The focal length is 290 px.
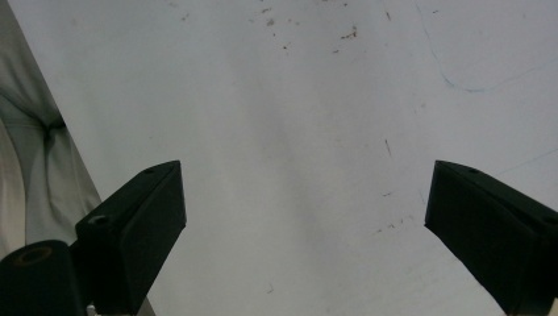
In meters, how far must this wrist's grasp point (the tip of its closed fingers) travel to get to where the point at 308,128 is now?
0.12

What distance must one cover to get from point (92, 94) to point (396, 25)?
248 mm

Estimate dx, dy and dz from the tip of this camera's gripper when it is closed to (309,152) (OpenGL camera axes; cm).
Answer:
(1.7, 1.4, -12.0)

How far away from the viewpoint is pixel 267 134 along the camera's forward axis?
0.756 ft

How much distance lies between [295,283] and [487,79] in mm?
232

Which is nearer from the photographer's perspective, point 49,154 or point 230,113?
point 230,113

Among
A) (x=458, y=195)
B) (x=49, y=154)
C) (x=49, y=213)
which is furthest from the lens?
(x=49, y=154)

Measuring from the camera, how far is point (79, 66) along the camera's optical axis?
0.22 meters

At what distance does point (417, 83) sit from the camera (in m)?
0.23

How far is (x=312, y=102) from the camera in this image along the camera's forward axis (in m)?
0.23

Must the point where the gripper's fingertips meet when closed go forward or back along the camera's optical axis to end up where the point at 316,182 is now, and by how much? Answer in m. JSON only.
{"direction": "forward", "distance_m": 0.122}

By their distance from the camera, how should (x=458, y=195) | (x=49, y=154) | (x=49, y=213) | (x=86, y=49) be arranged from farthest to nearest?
(x=49, y=154) → (x=49, y=213) → (x=86, y=49) → (x=458, y=195)

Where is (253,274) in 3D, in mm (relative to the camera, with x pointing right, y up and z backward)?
(-20, -97, -238)

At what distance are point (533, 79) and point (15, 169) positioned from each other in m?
0.53

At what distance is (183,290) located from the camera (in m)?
0.24

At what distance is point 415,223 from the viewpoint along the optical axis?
240mm

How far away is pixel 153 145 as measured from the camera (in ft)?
0.75

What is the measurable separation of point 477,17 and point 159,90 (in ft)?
0.86

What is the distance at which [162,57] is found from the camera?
224 millimetres

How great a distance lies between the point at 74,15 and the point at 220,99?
0.13 meters

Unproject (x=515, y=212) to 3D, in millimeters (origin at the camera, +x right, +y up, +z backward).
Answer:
(56, -13, -66)

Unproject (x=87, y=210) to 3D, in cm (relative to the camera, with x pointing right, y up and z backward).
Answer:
(-22.4, -6.0, -33.4)

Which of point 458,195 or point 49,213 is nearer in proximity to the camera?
point 458,195

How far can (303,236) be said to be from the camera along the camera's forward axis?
23.7 cm

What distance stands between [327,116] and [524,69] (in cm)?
16.7

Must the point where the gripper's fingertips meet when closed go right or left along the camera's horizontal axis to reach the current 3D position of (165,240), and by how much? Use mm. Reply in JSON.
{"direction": "left", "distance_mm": 42}
